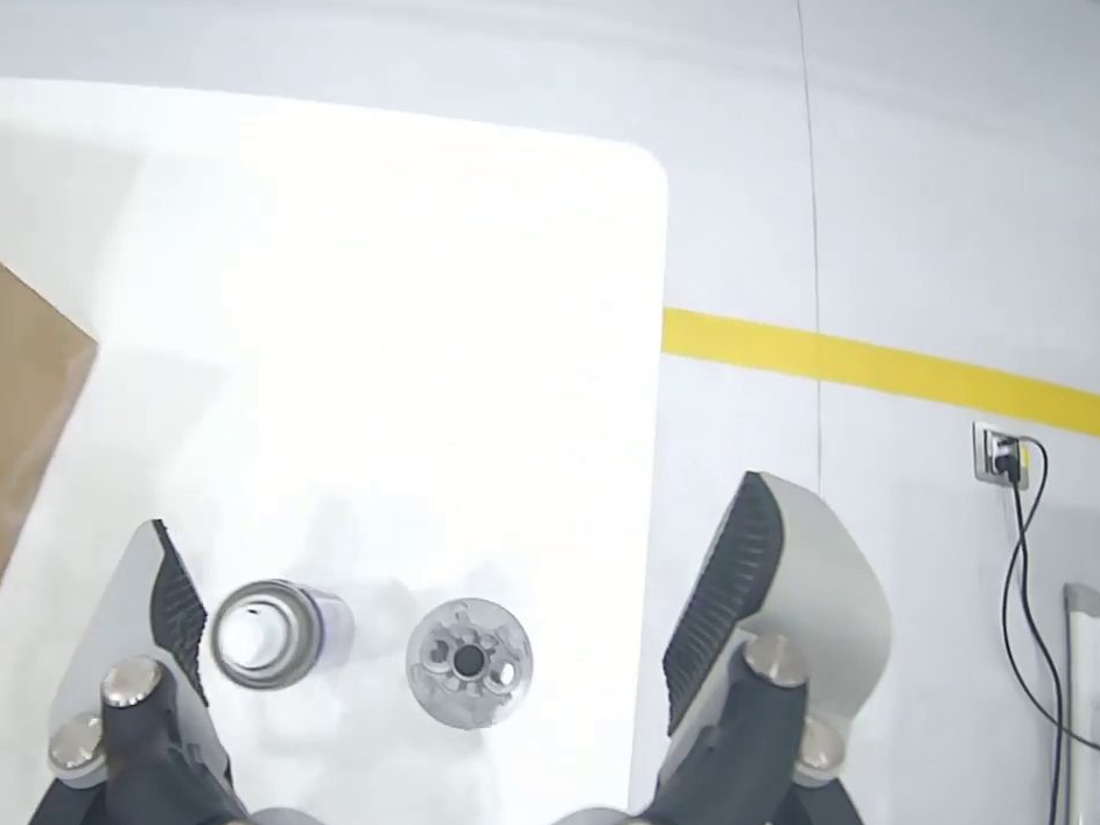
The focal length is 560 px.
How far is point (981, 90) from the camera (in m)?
1.316
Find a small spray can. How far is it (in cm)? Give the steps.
Position in the image: (273, 635)
Endpoints: (281, 580), (281, 687)
Size in pixels = 687 − 580 = 107 px
Real size ≈ 4.0 cm
Distance = focal length × real size / size in pixels = 560 × 4.0 / 107 = 20.9 cm
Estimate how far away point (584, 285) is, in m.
0.358
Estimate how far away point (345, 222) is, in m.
0.364
